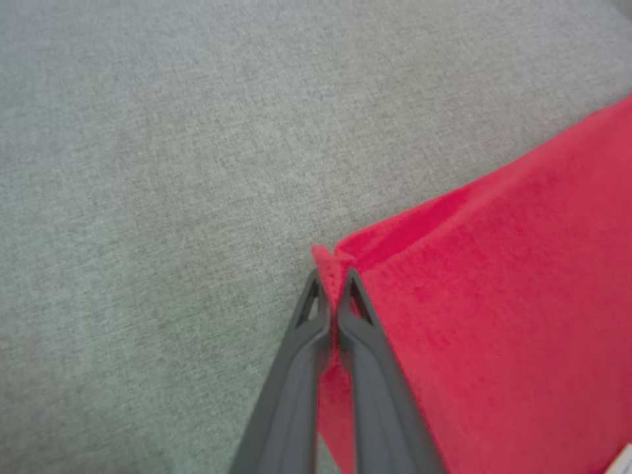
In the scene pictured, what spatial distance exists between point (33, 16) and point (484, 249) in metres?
0.255

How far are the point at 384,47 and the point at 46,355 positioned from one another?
0.189 metres

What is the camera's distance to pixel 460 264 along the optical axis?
120mm

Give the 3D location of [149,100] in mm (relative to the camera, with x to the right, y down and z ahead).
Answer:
(-73, -60, 143)

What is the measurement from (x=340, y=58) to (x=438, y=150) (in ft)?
0.220

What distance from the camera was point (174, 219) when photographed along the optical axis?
123 millimetres

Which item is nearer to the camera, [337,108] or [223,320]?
[223,320]

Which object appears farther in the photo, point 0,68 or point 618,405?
point 0,68

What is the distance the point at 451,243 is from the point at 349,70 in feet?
0.310

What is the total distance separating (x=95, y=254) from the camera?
118 mm

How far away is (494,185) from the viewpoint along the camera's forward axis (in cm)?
13.1

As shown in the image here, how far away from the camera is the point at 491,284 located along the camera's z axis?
0.118 metres

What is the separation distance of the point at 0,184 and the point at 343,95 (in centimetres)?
14.6

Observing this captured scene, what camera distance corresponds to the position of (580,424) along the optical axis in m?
0.105

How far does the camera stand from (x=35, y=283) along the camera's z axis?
11.4 cm

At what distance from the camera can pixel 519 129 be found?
14.3cm

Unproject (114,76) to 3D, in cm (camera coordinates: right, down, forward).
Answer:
(-9.3, -7.4, 14.9)

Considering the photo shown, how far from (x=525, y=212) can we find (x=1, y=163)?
0.702ft

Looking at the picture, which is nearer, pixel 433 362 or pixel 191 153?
pixel 433 362

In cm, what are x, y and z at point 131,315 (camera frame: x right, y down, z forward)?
(-6.1, 2.6, 11.1)

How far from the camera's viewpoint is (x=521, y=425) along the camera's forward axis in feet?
0.342

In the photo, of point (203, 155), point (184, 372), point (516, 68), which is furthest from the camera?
point (516, 68)

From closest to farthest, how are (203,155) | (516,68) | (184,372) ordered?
(184,372) → (203,155) → (516,68)
